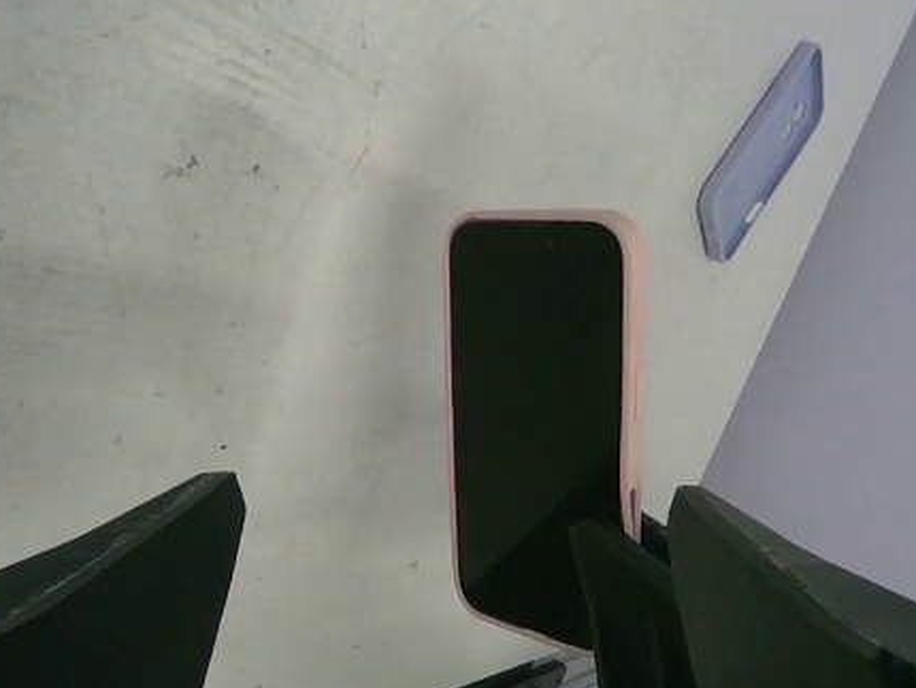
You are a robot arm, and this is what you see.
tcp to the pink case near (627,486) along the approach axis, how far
About 6.0 cm.
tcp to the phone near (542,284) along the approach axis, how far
About 10.6 cm.
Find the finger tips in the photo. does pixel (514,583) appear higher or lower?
Lower.
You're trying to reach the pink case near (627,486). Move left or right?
Right.
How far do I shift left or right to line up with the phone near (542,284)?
Right by 2.2 cm.
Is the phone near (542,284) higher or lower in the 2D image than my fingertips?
Higher.
